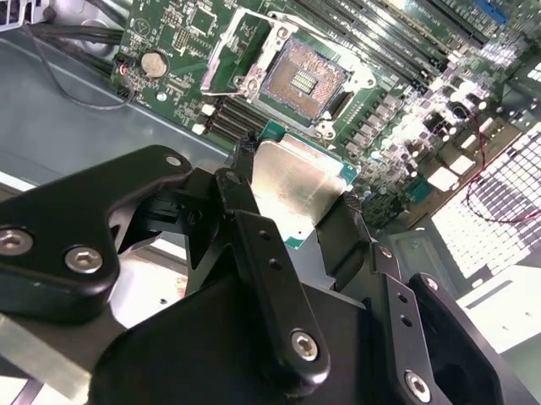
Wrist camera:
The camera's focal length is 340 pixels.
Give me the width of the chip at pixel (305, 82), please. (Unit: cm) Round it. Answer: 6
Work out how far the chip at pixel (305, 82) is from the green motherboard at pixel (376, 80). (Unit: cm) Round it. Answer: 6
